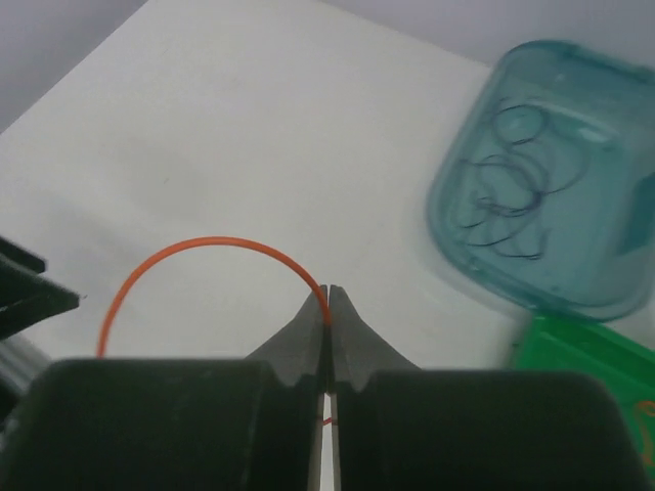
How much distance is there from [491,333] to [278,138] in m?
0.402

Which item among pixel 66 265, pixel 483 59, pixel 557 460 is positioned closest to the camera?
pixel 557 460

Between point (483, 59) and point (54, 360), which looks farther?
point (483, 59)

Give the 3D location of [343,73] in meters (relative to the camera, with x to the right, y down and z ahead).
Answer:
(0.024, -0.290, 0.648)

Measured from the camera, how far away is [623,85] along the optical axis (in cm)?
53.7

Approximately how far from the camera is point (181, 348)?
484 millimetres

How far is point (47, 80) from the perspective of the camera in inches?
28.14

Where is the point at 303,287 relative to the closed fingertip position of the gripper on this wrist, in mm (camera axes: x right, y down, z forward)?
(-31, 29, 358)

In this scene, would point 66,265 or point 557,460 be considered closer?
point 557,460

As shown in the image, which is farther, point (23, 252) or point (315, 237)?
point (315, 237)

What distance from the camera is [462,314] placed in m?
0.486

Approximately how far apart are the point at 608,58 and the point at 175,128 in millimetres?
625

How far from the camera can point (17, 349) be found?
0.492 metres

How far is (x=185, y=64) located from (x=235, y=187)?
27.1 cm

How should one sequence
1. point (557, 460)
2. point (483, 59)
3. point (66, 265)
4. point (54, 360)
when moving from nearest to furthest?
point (557, 460) < point (54, 360) < point (66, 265) < point (483, 59)

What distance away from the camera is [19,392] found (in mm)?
471

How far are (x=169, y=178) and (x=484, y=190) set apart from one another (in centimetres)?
45.0

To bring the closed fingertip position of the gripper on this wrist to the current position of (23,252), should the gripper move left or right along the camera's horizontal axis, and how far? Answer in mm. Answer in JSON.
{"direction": "left", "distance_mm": 282}

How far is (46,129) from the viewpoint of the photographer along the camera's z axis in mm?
629

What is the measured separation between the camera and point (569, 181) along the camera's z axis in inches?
21.67

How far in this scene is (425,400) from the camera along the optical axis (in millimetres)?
32

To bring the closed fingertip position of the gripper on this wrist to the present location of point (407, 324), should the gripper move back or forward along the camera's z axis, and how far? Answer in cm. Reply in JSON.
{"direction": "forward", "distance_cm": 33.5}

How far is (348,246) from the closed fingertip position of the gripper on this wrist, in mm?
381

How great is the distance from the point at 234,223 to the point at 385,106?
0.964ft

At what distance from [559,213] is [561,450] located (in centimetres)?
58.6

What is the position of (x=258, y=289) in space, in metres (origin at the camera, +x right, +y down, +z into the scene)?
(-0.089, 0.050, 0.510)

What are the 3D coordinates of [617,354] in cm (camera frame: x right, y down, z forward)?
(31.1, 11.1, 42.5)
